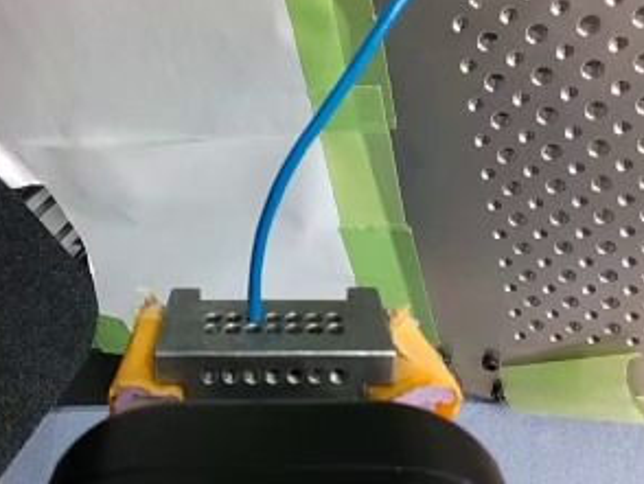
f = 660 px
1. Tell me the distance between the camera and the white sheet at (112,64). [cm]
40 centimetres
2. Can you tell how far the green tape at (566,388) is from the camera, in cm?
40 centimetres
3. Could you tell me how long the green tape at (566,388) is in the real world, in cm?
7 centimetres
